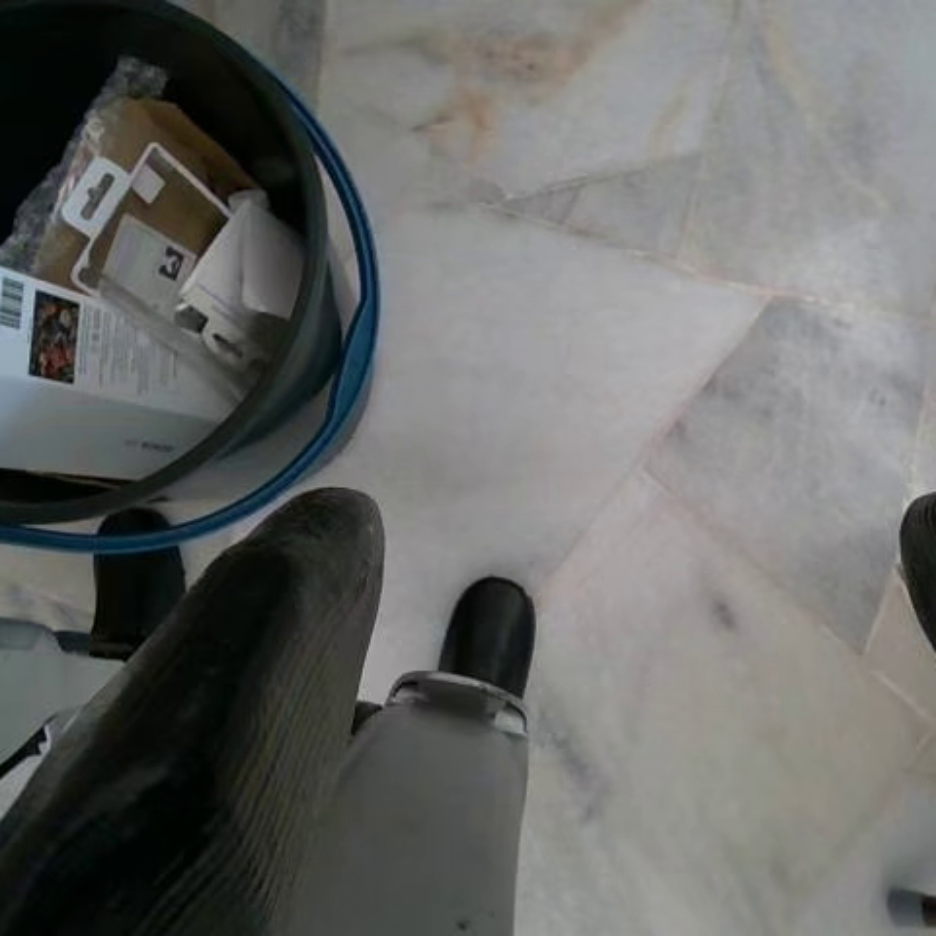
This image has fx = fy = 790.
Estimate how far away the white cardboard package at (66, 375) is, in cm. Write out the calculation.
Real span ~ 11.1 cm
Endpoints: (57, 473), (74, 292)
Span in the image = sqrt((74 - 57)**2 + (473 - 292)**2) = 182 px
Distance = focal length * real span / span in the image = 790 * 11.1 / 182 = 48.2 cm
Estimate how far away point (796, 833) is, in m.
0.614
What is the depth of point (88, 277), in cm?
45.4
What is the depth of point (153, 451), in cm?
53.5
